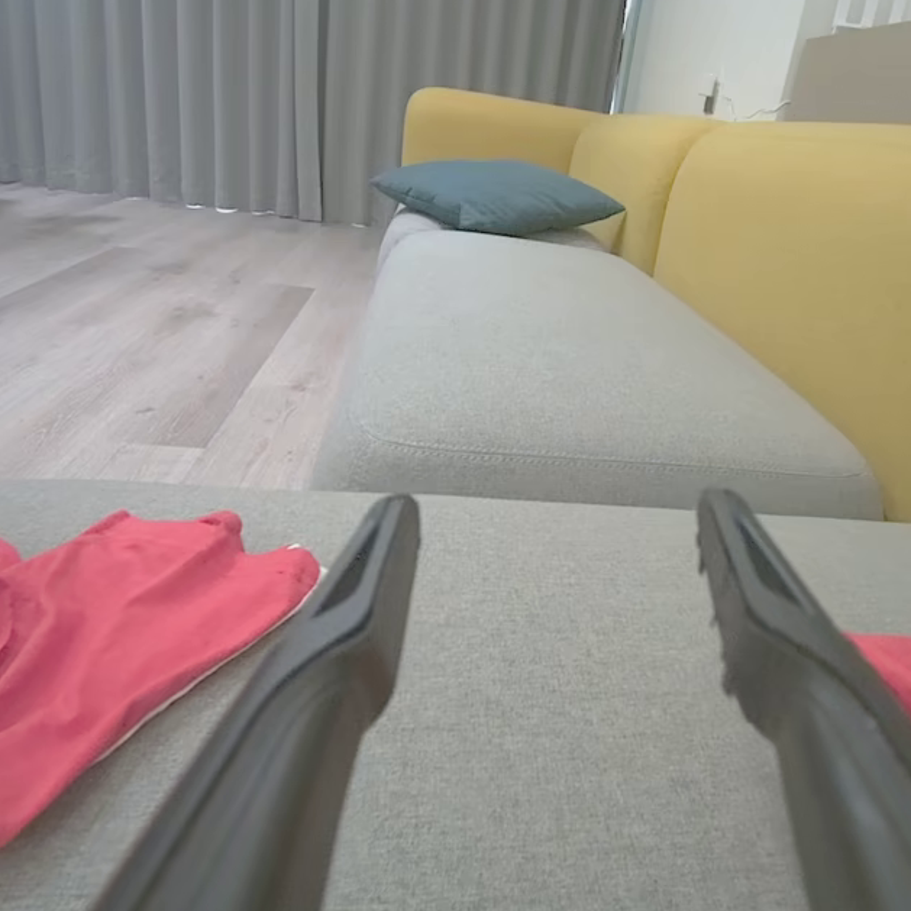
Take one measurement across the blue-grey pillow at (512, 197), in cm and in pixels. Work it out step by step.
Real size ≈ 64.9 cm
Endpoints: (372, 182), (621, 210)
Size in the image = √((621 − 372)² + (210 − 182)²) = 251 px
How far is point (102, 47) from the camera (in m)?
3.095
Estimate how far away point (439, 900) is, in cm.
21.7
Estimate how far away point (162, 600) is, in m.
0.306
